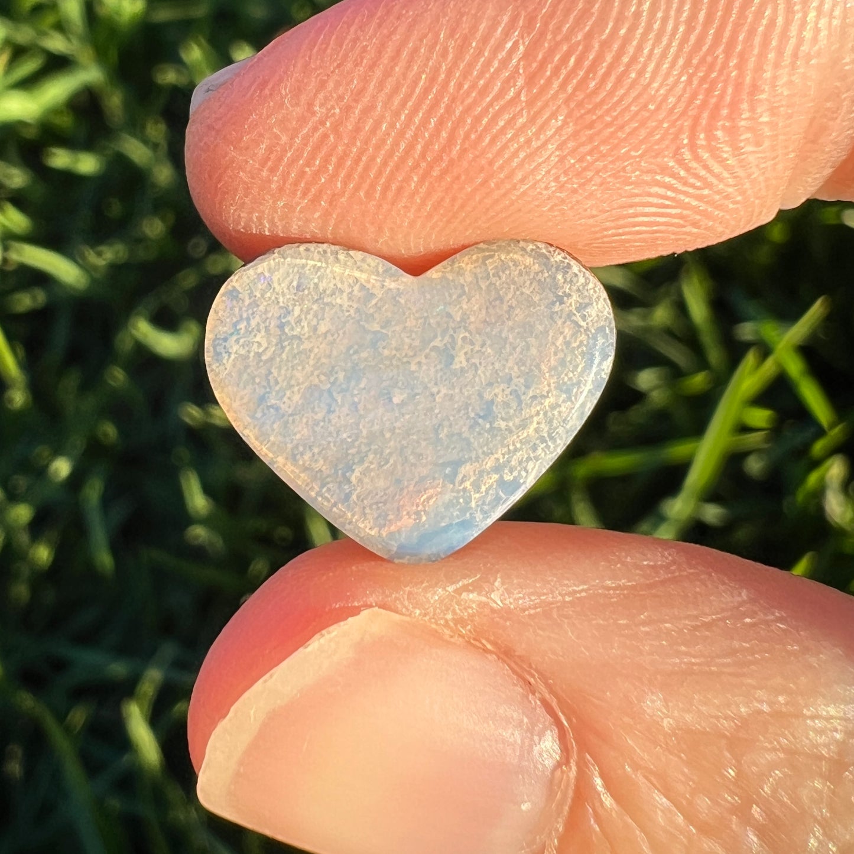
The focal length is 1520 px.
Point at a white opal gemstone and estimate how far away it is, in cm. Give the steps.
Location: (411, 380)
Endpoints: (216, 387), (606, 376)
Apparent size = sqrt((606 - 216)^2 + (387 - 376)^2) = 390 px
Actual size: about 1.5 cm
Distance = focal length * actual size / apparent size = 1520 * 1.5 / 390 = 5.8 cm
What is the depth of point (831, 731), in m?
0.058
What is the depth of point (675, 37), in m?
0.057
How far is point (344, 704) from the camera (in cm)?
5.8
